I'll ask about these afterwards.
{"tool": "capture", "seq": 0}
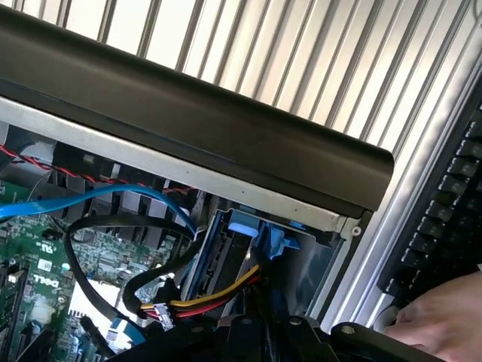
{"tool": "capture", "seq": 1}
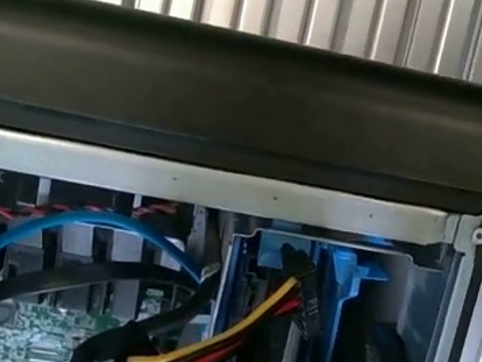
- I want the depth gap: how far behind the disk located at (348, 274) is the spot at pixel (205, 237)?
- approx. 0.04 m
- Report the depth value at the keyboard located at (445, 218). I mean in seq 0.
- approx. 0.30 m
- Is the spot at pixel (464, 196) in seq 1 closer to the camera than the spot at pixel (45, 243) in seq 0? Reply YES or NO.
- YES
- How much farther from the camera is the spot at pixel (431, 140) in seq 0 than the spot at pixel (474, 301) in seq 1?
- 0.15 m
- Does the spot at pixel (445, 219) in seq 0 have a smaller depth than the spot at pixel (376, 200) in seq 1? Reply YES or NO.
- NO
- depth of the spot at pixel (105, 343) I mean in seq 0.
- approx. 0.25 m
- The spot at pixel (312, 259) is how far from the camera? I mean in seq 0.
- approx. 0.20 m
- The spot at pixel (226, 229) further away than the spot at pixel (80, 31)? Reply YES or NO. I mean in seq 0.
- NO
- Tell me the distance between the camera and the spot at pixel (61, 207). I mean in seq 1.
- approx. 0.20 m
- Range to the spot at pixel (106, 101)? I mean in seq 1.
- approx. 0.14 m
